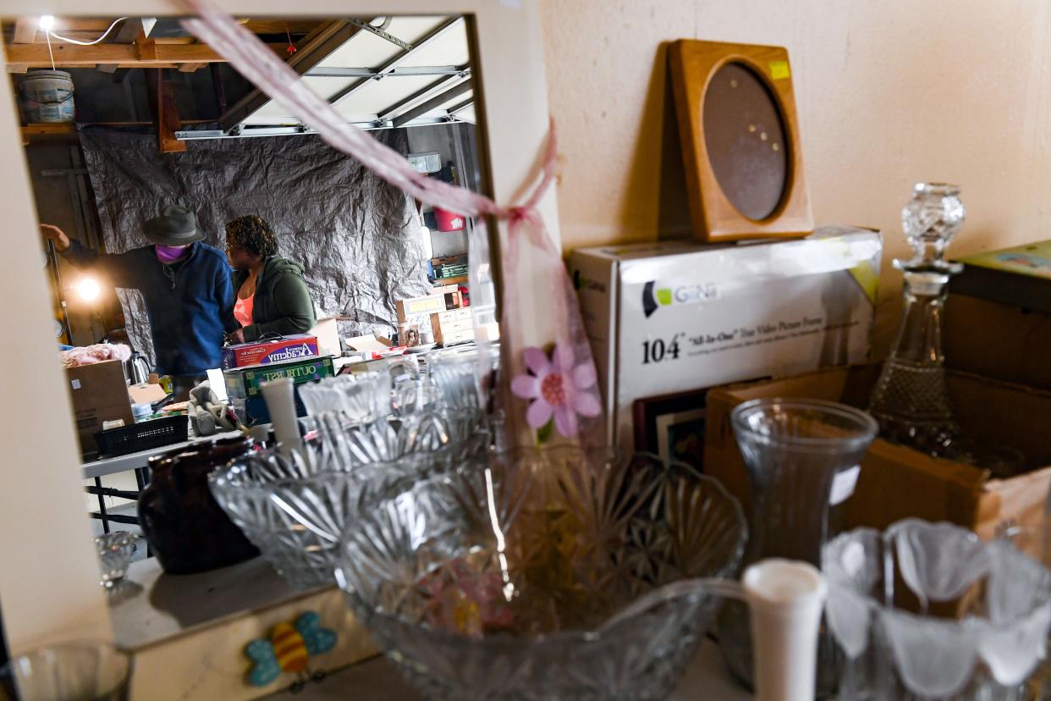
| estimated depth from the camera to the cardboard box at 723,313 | 103 cm. |
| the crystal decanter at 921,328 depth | 101 cm. |
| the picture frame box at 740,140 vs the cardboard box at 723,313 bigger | The cardboard box. |
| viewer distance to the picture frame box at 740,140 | 105 cm. |
